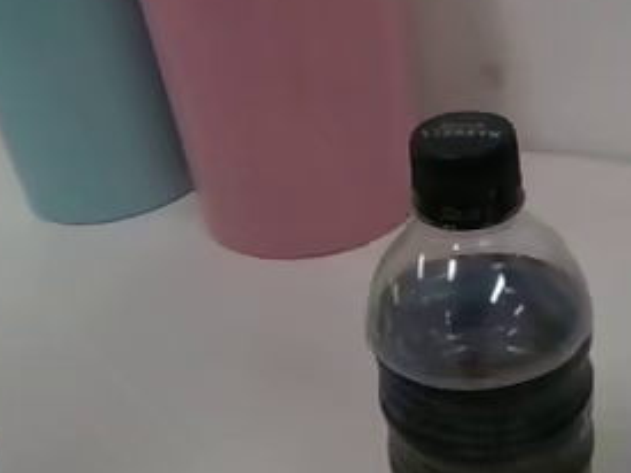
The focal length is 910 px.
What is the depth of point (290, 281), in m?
0.52
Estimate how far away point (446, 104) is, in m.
0.62
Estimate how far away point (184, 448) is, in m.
0.42
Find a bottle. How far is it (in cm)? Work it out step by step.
Location: (489, 439)
Endpoints: (380, 379), (594, 375)
Size in pixels = √((594 - 380)² + (379 - 375)²) = 214 px
Actual size ≈ 6.5 cm
Depth = focal length × actual size / size in pixels = 910 × 6.5 / 214 = 27.6 cm
